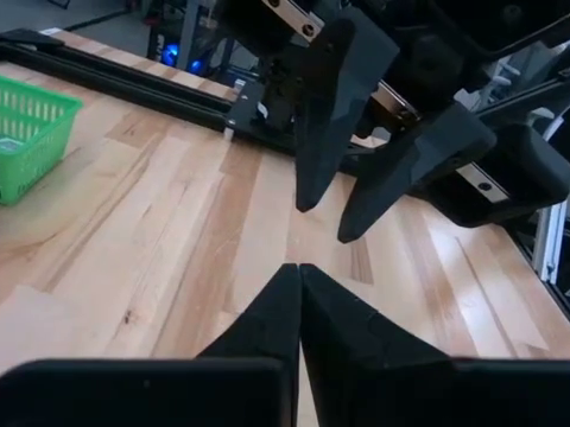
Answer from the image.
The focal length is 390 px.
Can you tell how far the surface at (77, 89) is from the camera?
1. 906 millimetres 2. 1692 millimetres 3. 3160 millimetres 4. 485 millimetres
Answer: 4. 485 millimetres
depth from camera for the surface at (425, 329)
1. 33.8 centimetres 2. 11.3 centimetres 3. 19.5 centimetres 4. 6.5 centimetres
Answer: 1. 33.8 centimetres
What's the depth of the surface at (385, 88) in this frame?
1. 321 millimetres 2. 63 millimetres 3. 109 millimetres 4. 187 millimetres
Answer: 4. 187 millimetres
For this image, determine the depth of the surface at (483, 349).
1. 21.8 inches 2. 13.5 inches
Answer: 2. 13.5 inches
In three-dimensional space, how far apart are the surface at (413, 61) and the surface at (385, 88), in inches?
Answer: 0.7 inches
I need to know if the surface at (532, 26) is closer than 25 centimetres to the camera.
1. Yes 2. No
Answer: 1. Yes
